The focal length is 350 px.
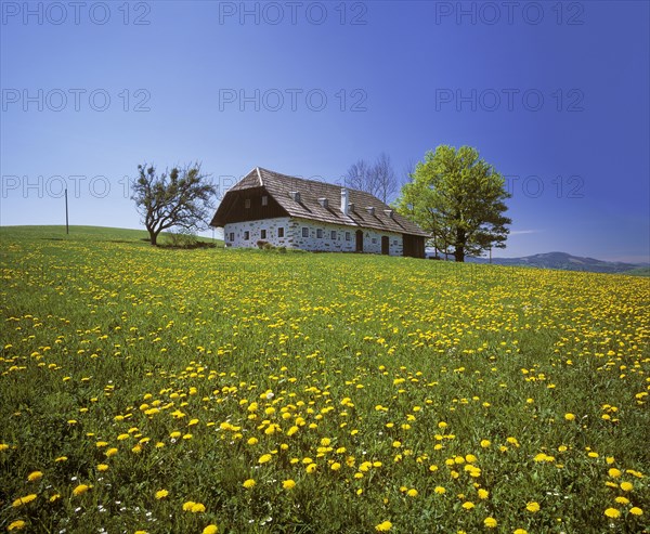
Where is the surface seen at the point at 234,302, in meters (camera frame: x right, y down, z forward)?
(-2.32, 0.92, 8.90)

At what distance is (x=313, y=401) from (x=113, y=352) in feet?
10.4

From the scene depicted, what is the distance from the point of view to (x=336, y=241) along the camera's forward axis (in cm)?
3538

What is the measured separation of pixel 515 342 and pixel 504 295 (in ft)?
22.3

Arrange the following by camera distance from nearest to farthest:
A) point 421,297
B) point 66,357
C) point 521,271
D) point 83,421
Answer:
point 83,421
point 66,357
point 421,297
point 521,271

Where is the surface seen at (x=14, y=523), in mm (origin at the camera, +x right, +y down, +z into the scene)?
(-1848, 1528, 2062)

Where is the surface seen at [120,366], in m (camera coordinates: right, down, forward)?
(-2.73, 1.33, 4.64)

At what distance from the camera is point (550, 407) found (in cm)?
384

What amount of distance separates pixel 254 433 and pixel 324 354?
221 centimetres

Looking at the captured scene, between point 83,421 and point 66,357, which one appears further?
point 66,357

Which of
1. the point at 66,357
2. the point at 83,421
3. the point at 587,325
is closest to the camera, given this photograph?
the point at 83,421

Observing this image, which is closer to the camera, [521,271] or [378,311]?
[378,311]

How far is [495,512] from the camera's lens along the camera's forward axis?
2445 millimetres

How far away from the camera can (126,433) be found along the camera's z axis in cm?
315

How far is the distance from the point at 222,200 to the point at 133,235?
97.7ft

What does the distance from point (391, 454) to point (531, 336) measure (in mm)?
5029

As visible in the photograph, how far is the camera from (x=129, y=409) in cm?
364

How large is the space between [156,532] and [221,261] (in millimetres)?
18328

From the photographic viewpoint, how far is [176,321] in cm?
687

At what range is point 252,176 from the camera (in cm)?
3581

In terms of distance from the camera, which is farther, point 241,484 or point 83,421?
point 83,421

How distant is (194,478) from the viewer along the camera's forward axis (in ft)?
8.84

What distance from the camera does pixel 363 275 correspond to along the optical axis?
51.7ft
